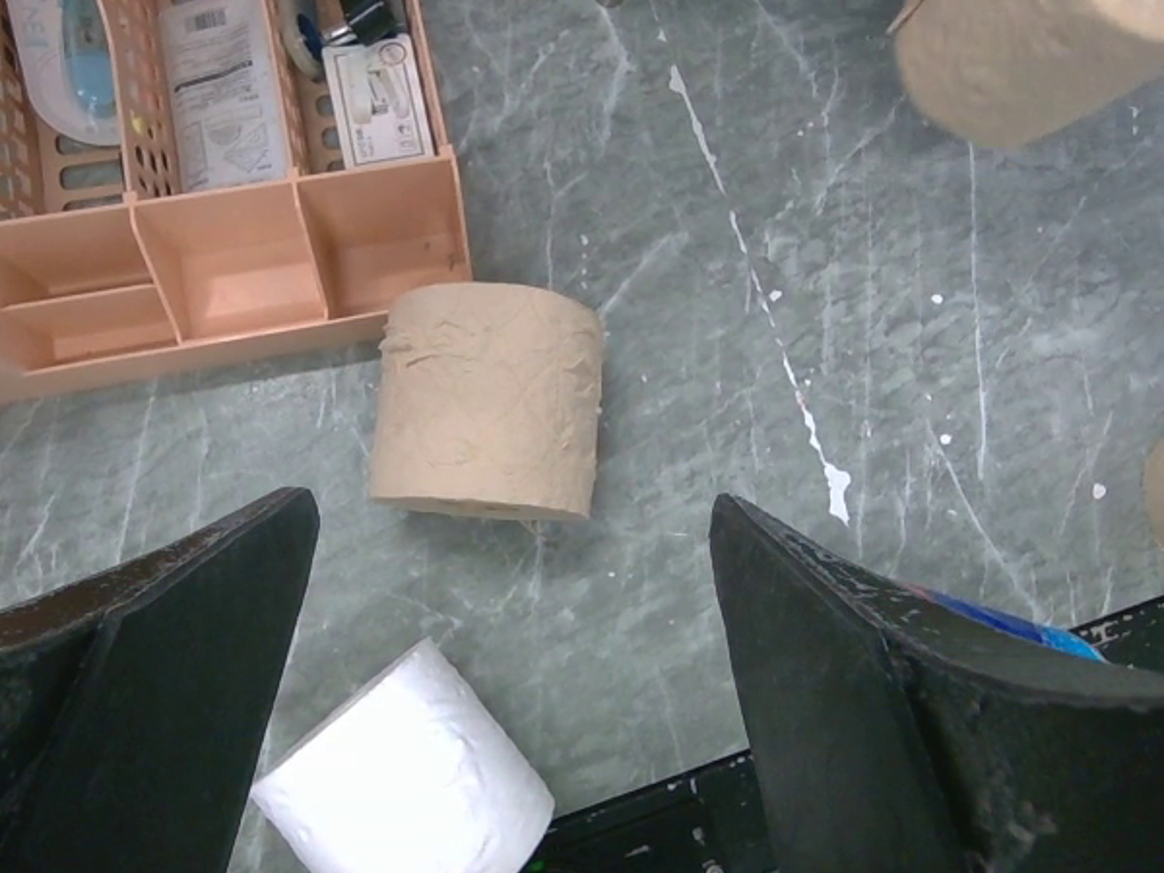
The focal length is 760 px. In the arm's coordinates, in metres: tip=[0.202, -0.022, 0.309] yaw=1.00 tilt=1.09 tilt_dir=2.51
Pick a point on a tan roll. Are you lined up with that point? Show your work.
Tan roll: pixel (489, 392)
Where the gripper would land if it went straight down: (492, 557)
Offset right in the image ≈ -0.007 m
Offset up in the image ≈ 0.073 m
Image right, in the arm's axes = (cos(yaw), sin(yaw)) = (cos(1.00), sin(1.00)) = (0.540, 0.841)
Image up, in the arm's axes = (-sin(yaw), cos(yaw)) = (-0.841, 0.540)
Move = offset right · image right + offset up · image up = -0.007 · (0.540, 0.841) + 0.073 · (-0.841, 0.540) = (-0.065, 0.034) m
Goal = tip + move = (0.202, -0.022) + (-0.065, 0.034) = (0.137, 0.012) m
Distance to move = √((-0.065)² + 0.034²) = 0.073 m
Lined up (within 0.02 m)? 0.073 ≥ 0.02, so no
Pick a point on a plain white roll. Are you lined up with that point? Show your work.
Plain white roll: pixel (408, 784)
Where the gripper would land if it went straight down: (492, 557)
Offset right in the image ≈ -0.038 m
Offset up in the image ≈ -0.099 m
Image right, in the arm's axes = (cos(yaw), sin(yaw)) = (cos(1.00), sin(1.00)) = (0.540, 0.841)
Image up, in the arm's axes = (-sin(yaw), cos(yaw)) = (-0.841, 0.540)
Move = offset right · image right + offset up · image up = -0.038 · (0.540, 0.841) + (-0.099) · (-0.841, 0.540) = (0.063, -0.085) m
Goal = tip + move = (0.202, -0.022) + (0.063, -0.085) = (0.265, -0.107) m
Distance to move = √(0.063² + (-0.085)²) = 0.106 m
Lined up (within 0.02 m)? 0.106 ≥ 0.02, so no
